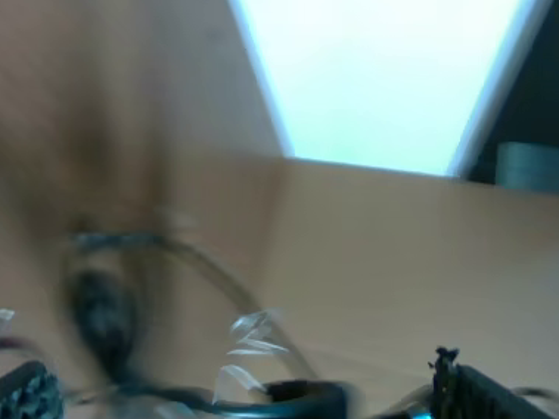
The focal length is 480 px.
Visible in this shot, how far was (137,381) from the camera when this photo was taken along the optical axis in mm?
556

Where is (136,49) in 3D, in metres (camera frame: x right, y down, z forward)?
(-0.140, -0.156, 0.462)

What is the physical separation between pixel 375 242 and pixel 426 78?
0.381 metres

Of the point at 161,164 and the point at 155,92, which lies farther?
the point at 161,164

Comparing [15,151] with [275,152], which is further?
[275,152]

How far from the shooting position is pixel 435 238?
991mm

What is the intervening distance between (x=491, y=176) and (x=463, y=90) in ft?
1.054

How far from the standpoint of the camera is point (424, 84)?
0.761 meters

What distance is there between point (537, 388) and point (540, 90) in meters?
0.518

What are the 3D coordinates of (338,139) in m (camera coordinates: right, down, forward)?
(0.119, -0.143, 0.993)

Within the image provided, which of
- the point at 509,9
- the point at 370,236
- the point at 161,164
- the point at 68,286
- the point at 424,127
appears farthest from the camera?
the point at 370,236

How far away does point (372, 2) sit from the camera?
2.031 ft

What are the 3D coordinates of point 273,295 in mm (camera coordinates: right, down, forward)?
(-14, 183, 1018)

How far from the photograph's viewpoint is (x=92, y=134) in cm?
40.9

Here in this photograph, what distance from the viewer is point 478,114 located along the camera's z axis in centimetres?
82.9

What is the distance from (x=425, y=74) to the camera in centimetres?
73.3

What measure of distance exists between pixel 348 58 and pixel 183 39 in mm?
283

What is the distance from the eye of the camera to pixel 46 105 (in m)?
0.349

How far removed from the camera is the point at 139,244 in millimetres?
519

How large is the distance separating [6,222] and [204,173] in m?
0.371

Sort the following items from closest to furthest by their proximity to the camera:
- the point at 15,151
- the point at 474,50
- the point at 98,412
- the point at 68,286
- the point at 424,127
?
the point at 15,151 → the point at 68,286 → the point at 98,412 → the point at 474,50 → the point at 424,127

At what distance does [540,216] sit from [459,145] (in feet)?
0.742

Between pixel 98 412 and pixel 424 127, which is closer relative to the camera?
pixel 98 412
